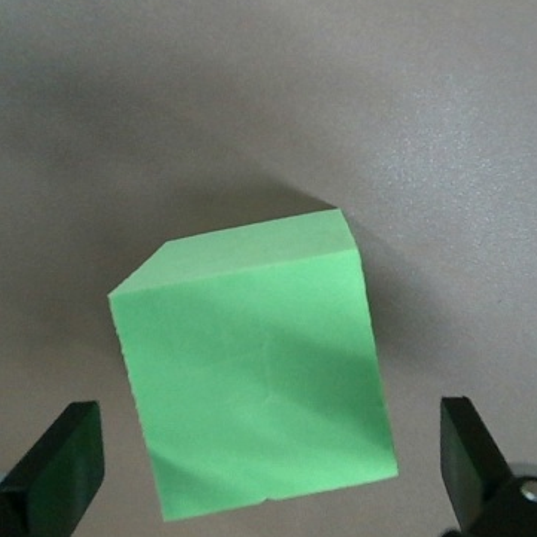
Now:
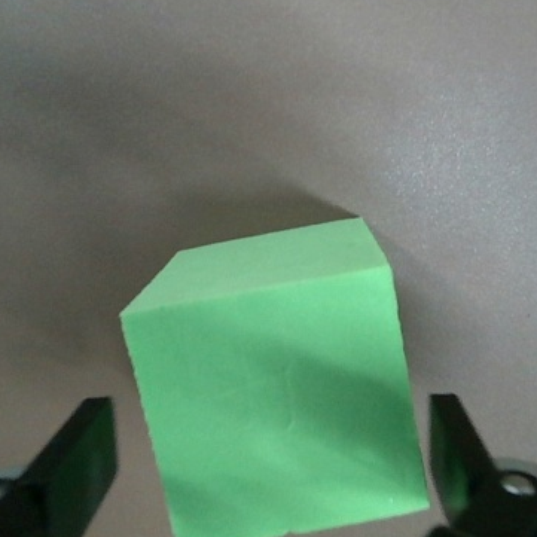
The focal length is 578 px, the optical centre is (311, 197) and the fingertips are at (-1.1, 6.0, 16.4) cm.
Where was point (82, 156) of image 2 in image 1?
[74, 152]
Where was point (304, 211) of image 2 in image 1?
[285, 204]
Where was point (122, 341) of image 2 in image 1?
[111, 320]
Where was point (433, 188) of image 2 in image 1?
[407, 180]
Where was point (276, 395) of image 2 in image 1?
[254, 370]
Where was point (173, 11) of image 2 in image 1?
[160, 14]
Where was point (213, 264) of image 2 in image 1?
[197, 251]
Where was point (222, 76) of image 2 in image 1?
[207, 75]
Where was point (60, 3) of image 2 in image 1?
[52, 7]
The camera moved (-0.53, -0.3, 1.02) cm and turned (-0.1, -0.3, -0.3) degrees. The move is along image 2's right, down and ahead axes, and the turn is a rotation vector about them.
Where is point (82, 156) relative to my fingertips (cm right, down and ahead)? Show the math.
Match in image 1: (74, 152)
Lens distortion: small
Corrected for the turn = (74, 152) rotated by (0.1, 0.3, 0.3) degrees = (78, 150)
Parallax in y = 150 - 156 = -6 px, too small to triangulate
Estimated depth: about 18.3 cm
Right of the camera = (x - centre x) * depth / focal length = (82 - 311) * 18.3 / 578 = -7.3 cm
Down from the camera = (y - centre y) * depth / focal length = (156 - 197) * 18.3 / 578 = -1.3 cm
Offset = (right, down, depth) - fingertips = (-7.3, -1.3, 18.3) - (-1.1, 6.0, 16.4) = (-6.2, -7.3, 1.9) cm
Between the fingers? no
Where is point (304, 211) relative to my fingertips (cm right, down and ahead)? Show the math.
Match in image 1: (285, 204)
Lens distortion: small
Corrected for the turn = (285, 204) rotated by (0.1, 0.3, 0.3) degrees = (288, 203)
Parallax in x = 288 - 304 = -16 px
Pixels from centre = 288 - 311 = -23 px
Depth = (focal length * move right - pixels from centre * move ahead) / parallax = (578 * (-0.53) - (-23) * 1.02) / (-16) = (-306.34 - (-23.46)) / (-16) = -282.88 / (-16) = 17.7 cm
Right of the camera = (x - centre x) * depth / focal length = (304 - 311) * 17.7 / 578 = -0.2 cm
Down from the camera = (y - centre y) * depth / focal length = (211 - 197) * 17.7 / 578 = 0.4 cm
Offset = (right, down, depth) - fingertips = (-0.2, 0.4, 17.7) - (-1.1, 6.0, 16.4) = (0.9, -5.6, 1.3) cm
Between the fingers? no
